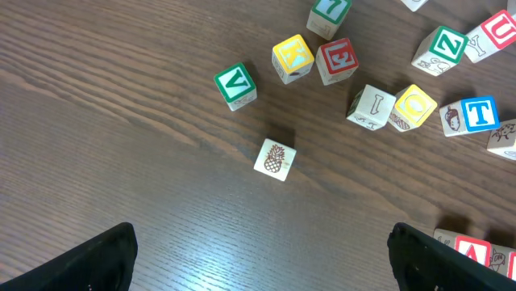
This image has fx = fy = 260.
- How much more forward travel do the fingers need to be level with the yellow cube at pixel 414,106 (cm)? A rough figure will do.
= 16
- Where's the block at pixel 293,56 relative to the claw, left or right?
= right
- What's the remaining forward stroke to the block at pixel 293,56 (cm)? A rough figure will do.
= 18
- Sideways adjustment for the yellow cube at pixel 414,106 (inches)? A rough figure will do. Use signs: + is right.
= 6
